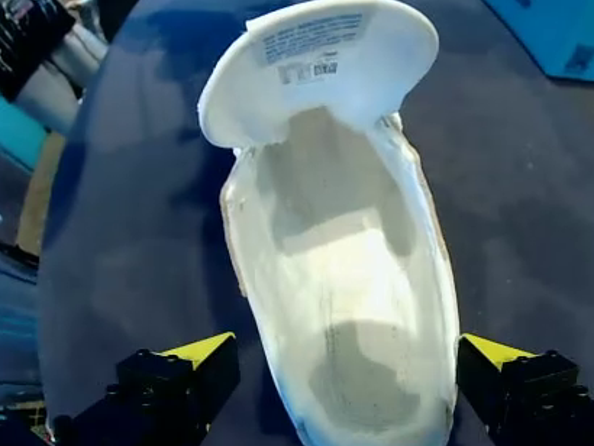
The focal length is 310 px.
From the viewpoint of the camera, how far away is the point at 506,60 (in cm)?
25.3

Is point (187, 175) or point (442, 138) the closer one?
point (442, 138)

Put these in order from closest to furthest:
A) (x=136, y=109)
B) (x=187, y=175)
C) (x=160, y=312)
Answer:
(x=160, y=312), (x=187, y=175), (x=136, y=109)

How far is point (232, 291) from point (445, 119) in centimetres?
22.9

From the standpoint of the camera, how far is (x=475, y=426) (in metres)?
0.149

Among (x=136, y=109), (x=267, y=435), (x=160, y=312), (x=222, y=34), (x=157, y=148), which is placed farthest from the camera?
(x=222, y=34)

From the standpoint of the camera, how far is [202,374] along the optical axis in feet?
0.282

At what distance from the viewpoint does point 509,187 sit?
203 millimetres

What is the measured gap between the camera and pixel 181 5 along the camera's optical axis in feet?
1.422

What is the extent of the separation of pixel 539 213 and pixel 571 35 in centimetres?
21.3

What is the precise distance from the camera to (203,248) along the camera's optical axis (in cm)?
23.7

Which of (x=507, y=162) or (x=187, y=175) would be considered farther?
(x=187, y=175)

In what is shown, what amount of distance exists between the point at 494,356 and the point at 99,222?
1.111 feet

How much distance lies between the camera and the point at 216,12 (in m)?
0.385

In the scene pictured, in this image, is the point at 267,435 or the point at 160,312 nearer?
the point at 267,435

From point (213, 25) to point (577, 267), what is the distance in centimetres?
51.9

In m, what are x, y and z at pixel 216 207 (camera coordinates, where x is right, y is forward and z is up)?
(-0.067, 0.247, 0.013)

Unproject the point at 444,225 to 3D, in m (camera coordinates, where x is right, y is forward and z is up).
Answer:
(0.107, 0.205, -0.001)

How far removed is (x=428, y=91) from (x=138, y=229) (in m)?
0.300

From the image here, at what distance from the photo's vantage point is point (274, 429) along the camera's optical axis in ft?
0.587

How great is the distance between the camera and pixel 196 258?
0.770 feet

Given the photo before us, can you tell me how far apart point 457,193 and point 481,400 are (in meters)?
0.173

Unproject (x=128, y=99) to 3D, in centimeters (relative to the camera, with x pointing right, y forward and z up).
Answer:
(-23.2, 33.9, 16.2)
